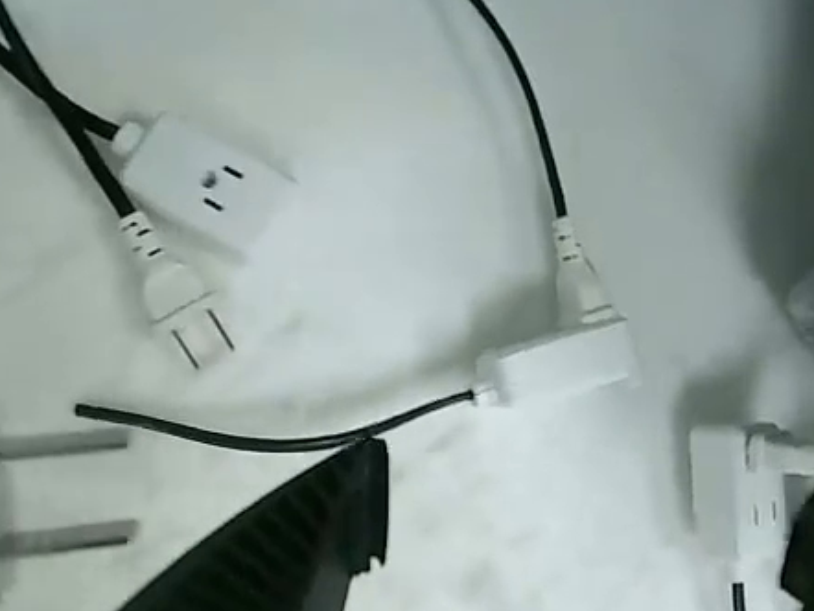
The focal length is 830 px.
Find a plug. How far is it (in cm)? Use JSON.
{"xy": [197, 181], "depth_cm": 25.7}
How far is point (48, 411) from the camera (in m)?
0.267
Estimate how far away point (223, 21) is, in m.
0.275
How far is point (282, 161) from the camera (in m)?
0.280
